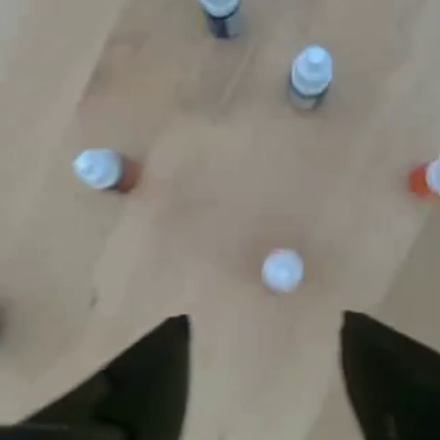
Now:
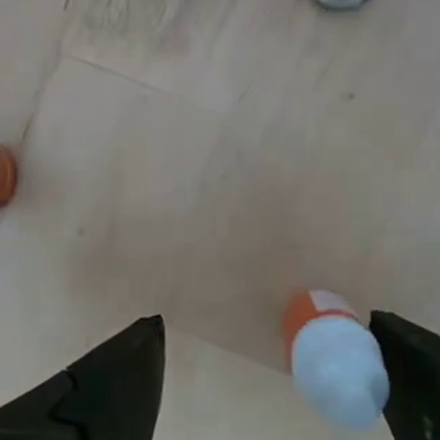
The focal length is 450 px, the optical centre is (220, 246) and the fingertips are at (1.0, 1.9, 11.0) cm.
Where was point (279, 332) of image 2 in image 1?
[258, 265]
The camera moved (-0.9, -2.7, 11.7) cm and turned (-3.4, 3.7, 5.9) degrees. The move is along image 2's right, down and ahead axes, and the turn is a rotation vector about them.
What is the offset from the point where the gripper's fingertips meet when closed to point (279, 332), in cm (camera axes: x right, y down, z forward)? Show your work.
Same point in image 1: (258, 265)
Lens distortion: small
Corrected for the turn = (258, 265) rotated by (3.4, -3.7, -5.9) degrees = (229, 236)
Parallax in y = 236 - 332 = -96 px
Pixels from centre = 236 - 246 = -10 px
Depth = (focal length * move down - pixels from centre * move ahead) / parallax = (450 * (-2.7) - (-10) * 11.7) / (-96) = (-1215 - (-117)) / (-96) = -1098 / (-96) = 11.4 cm
Right of the camera = (x - centre x) * depth / focal length = (279 - 220) * 11.4 / 450 = 1.5 cm
Down from the camera = (y - centre y) * depth / focal length = (332 - 246) * 11.4 / 450 = 2.2 cm
From the fingertips = (right, down, depth) - fingertips = (1.5, 2.2, 11.4) - (1.0, 1.9, 11.0) = (0.5, 0.3, 0.4) cm
Is that point where the fingertips would close? yes
